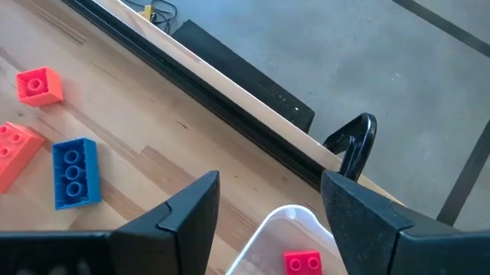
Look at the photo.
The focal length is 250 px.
Which way should the blue block at (75, 165) be pushed to move it toward the nearest side edge of the photo, right or left?
=> left
On a slide of this picture viewed from its reverse side, which way from the blue block at (75, 165) is the red block at (302, 260), right or left?
=> left
If the aim is to nudge the orange block at (40, 92) so it ends up further from the red block at (302, 260), should the gripper contact the orange block at (40, 92) on its left or right side from the camera's perspective?
=> right
